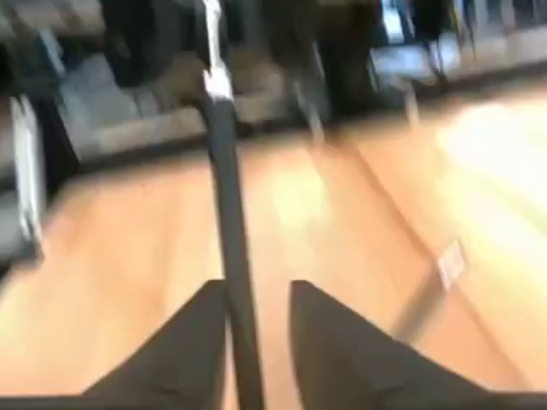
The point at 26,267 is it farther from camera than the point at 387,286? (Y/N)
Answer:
Y
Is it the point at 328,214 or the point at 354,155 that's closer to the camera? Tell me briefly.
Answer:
the point at 328,214
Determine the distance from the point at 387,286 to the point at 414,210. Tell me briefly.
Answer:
Close to 9.6 cm.
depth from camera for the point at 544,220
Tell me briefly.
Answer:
Maybe 33.8 cm.
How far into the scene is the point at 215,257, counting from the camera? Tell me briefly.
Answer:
I'd say 36.1 cm.
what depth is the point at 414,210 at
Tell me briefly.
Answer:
37.7 cm from the camera.
